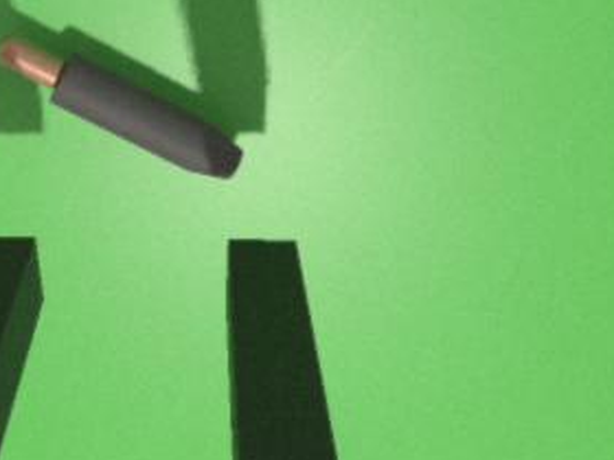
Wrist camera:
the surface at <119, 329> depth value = 0.156 m
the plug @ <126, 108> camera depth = 0.115 m
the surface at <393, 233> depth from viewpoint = 0.149 m
